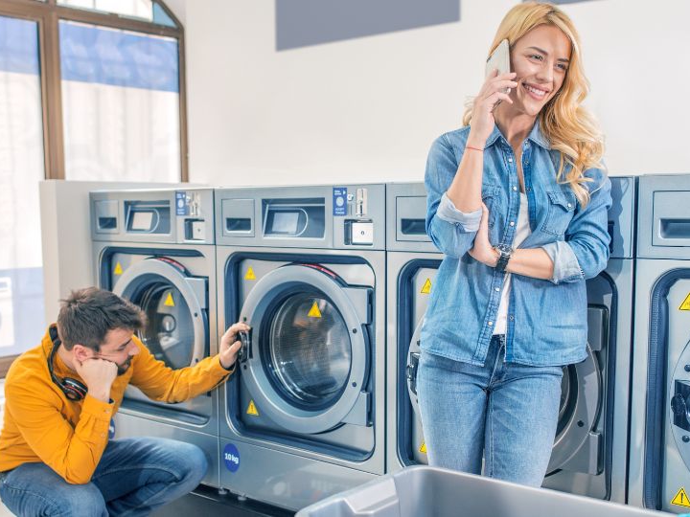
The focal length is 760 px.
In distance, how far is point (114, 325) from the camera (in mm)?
2582

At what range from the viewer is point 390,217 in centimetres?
257

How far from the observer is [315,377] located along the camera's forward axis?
296 cm

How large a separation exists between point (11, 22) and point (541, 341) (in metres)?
3.63

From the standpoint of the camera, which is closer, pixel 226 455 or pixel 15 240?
pixel 226 455

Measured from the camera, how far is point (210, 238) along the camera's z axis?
3.07 m

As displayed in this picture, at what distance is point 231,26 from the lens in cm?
371

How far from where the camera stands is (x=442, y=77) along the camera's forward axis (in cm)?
303

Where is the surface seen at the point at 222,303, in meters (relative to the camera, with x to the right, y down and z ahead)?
(-0.49, 0.18, 3.08)

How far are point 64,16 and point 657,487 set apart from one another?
12.8 ft

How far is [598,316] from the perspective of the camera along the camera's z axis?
220 cm

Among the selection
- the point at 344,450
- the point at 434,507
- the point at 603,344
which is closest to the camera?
the point at 434,507

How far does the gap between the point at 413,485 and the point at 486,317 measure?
0.82 m

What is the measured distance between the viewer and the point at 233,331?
2.98 metres

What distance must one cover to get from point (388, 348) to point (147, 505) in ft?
3.62

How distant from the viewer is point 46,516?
2597mm

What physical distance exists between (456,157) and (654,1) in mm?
1095

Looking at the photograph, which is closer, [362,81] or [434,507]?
[434,507]

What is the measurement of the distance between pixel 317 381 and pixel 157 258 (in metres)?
0.91

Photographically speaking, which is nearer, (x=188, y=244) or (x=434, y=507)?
(x=434, y=507)

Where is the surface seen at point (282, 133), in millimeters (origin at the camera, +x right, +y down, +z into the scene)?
(-291, -580, 3551)

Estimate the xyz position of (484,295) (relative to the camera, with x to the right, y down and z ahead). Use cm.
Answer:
(35, 9, 189)

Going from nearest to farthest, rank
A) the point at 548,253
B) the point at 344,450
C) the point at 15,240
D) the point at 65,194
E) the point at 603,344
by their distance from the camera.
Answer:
1. the point at 548,253
2. the point at 603,344
3. the point at 344,450
4. the point at 65,194
5. the point at 15,240
